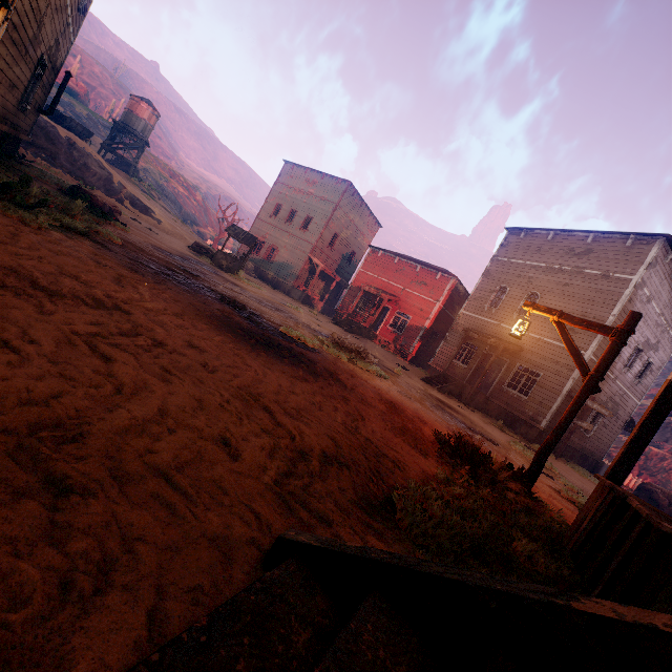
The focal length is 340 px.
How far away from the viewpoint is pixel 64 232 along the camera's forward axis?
18.7 ft

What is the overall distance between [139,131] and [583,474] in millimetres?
40272

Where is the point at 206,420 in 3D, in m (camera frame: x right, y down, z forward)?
(-0.95, 0.62, 2.45)

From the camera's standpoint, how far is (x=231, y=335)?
526 centimetres

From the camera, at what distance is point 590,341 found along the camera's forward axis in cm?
1573

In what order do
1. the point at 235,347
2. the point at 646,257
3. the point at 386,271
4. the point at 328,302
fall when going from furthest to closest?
1. the point at 328,302
2. the point at 386,271
3. the point at 646,257
4. the point at 235,347

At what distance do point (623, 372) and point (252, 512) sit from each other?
72.6 feet

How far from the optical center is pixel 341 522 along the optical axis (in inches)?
84.5

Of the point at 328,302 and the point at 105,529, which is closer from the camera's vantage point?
the point at 105,529

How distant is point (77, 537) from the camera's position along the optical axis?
1.21 metres

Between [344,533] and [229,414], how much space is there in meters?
1.27

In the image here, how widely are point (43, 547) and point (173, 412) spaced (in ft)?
3.96

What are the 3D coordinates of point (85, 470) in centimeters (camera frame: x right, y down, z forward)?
(-110, 59, 147)

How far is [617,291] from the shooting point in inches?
617

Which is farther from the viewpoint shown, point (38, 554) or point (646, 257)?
point (646, 257)

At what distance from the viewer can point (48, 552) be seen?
1.12 meters

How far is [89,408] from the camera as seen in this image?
1.92 metres

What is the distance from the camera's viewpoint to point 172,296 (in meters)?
5.59

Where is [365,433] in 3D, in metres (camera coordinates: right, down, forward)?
(0.38, 1.22, 4.23)

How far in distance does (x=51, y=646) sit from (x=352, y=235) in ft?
111

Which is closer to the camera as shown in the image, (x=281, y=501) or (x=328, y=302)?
(x=281, y=501)

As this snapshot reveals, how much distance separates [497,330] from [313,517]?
20.1 metres

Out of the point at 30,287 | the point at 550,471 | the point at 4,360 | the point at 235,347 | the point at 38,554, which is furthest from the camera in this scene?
the point at 550,471
